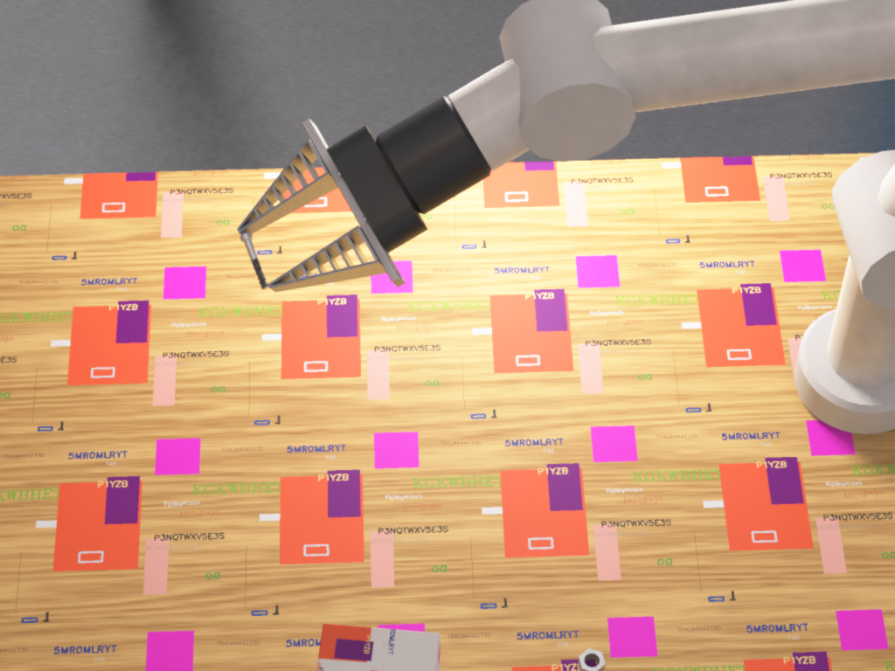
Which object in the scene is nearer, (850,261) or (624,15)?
(850,261)

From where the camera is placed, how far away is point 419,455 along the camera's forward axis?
1.615m

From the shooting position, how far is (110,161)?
295.9 centimetres

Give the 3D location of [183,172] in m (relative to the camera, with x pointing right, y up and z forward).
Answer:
(-0.208, 0.128, 1.770)

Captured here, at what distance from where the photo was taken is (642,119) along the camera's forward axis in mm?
3004

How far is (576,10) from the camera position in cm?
140.2

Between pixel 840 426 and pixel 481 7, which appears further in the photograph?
pixel 481 7

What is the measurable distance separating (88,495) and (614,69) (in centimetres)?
49.9

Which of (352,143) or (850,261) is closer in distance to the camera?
(352,143)

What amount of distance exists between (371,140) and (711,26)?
0.222 meters

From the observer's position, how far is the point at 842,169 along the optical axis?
1774mm

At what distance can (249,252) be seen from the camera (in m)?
1.430

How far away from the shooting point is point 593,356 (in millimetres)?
1667

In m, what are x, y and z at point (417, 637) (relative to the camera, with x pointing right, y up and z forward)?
(-0.017, -0.172, 1.279)

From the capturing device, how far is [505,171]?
5.812 ft

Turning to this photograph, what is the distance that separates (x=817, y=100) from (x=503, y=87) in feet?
5.584

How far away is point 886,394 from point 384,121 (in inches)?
58.60
